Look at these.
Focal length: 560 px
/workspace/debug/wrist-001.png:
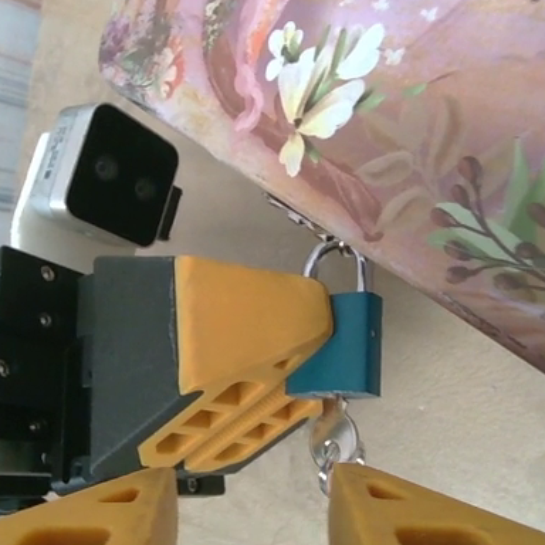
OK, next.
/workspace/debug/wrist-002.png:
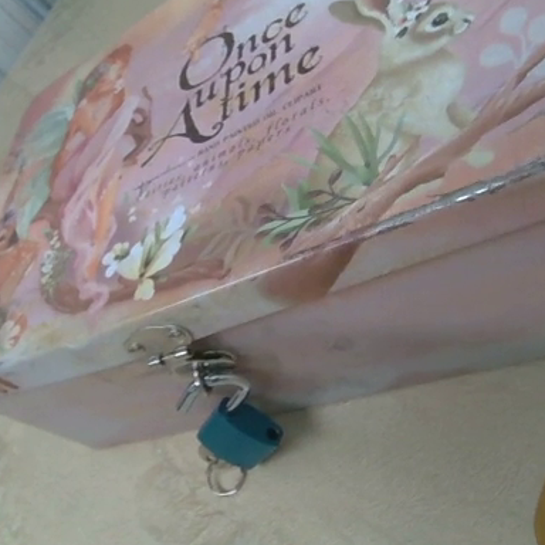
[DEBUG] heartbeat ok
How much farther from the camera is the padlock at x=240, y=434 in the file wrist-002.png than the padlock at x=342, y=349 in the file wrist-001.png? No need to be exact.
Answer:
6 cm.
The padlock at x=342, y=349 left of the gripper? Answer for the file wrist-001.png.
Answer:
No.
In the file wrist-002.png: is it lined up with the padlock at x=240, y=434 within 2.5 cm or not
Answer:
No.
